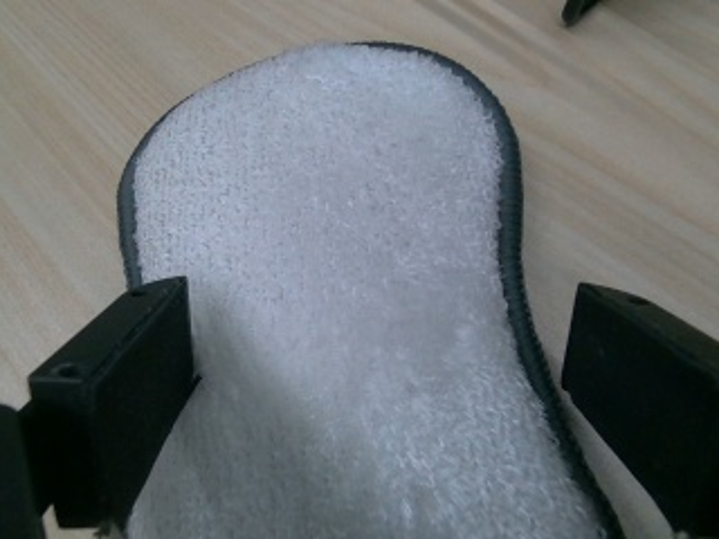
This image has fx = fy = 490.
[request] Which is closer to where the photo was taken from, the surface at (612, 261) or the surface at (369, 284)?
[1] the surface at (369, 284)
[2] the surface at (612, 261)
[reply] 1
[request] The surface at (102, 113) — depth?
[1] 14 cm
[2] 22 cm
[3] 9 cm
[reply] 1
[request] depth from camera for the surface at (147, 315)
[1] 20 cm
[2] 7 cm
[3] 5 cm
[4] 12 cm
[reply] 2
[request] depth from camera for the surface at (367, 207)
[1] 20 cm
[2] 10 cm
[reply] 2
